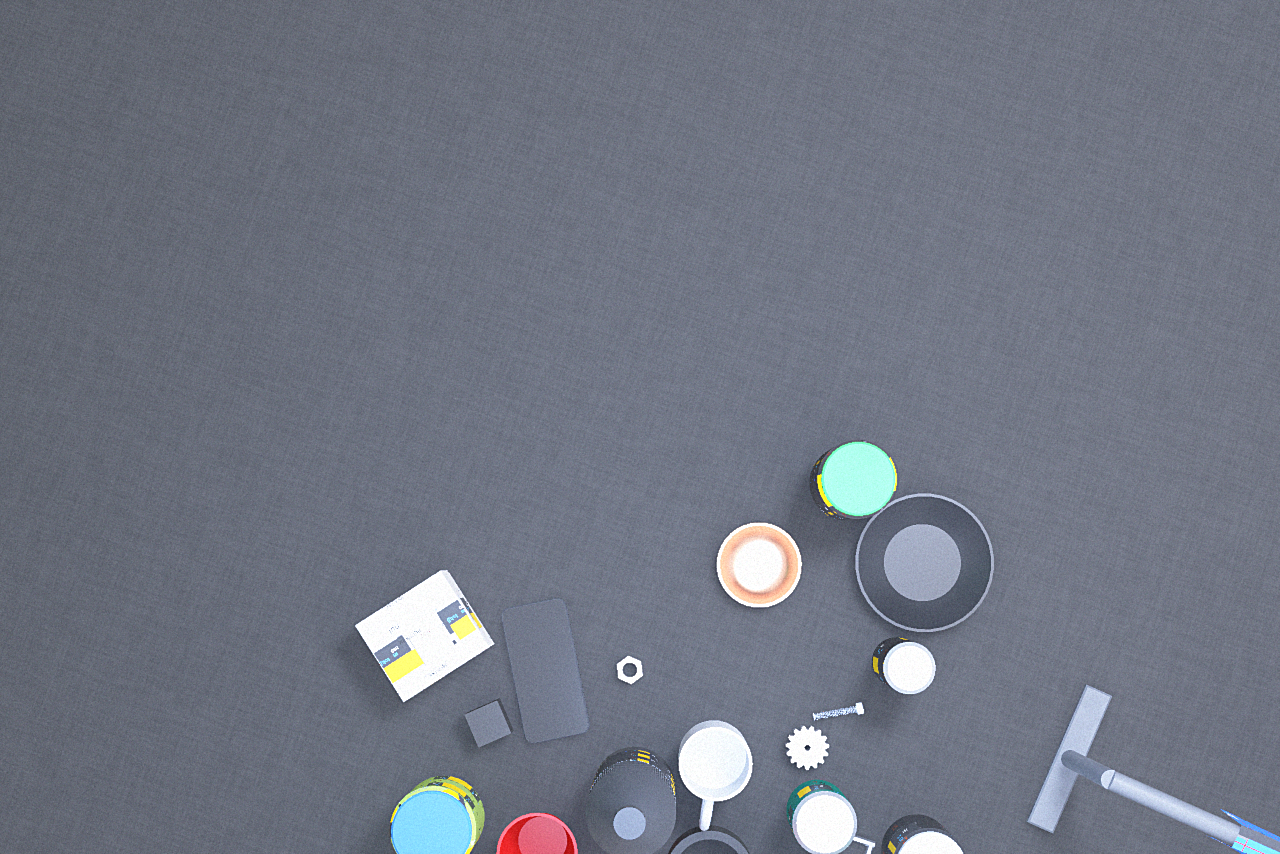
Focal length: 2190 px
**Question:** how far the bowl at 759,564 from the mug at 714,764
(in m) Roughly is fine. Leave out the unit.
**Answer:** 0.2

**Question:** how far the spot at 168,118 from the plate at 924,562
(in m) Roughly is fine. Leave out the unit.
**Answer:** 1.0

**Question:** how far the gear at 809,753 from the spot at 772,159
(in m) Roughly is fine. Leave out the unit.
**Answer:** 0.6

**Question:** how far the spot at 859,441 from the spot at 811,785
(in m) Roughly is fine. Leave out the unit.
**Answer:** 0.4

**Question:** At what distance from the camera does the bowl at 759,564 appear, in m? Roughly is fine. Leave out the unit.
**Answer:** 2.4

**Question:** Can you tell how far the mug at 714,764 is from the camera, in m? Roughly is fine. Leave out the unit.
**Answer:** 2.4

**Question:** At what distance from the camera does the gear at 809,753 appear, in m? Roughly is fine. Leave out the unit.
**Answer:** 2.3

